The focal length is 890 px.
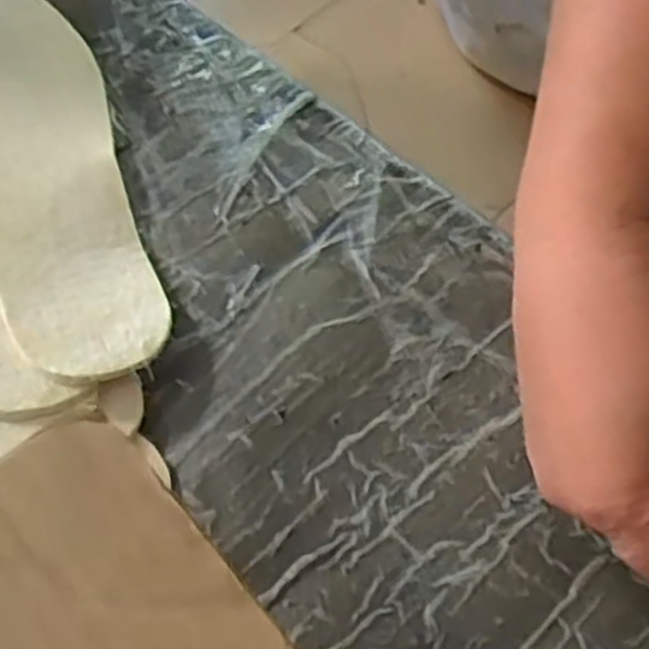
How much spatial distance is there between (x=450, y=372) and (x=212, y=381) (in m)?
0.100

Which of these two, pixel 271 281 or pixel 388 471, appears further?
pixel 271 281

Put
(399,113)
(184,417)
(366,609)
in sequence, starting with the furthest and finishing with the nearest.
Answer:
(399,113) > (184,417) > (366,609)

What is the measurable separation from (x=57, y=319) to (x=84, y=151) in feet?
0.304

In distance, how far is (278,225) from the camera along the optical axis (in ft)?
1.340

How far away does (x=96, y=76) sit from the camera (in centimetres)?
44.2

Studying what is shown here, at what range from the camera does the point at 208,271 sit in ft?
1.303

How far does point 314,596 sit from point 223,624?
0.387 feet

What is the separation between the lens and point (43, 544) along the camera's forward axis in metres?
0.220

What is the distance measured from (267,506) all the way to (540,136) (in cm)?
17.0

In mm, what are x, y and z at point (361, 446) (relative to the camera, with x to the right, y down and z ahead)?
(15, 49, 361)

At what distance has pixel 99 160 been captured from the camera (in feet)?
1.320

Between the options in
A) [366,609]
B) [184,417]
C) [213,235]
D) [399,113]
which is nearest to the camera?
[366,609]

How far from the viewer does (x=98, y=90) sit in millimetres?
432

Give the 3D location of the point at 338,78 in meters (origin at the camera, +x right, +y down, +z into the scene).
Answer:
(0.025, -0.432, 1.586)

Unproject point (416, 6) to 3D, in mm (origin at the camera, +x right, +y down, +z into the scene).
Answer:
(168, -587, 1676)

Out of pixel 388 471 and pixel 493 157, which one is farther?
pixel 493 157

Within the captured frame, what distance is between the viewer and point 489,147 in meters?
1.678

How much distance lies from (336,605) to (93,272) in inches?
6.68

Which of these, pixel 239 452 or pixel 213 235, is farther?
pixel 213 235

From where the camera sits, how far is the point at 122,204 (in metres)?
0.399

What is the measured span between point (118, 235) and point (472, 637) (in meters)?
0.221

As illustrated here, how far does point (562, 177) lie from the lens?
29.0 centimetres
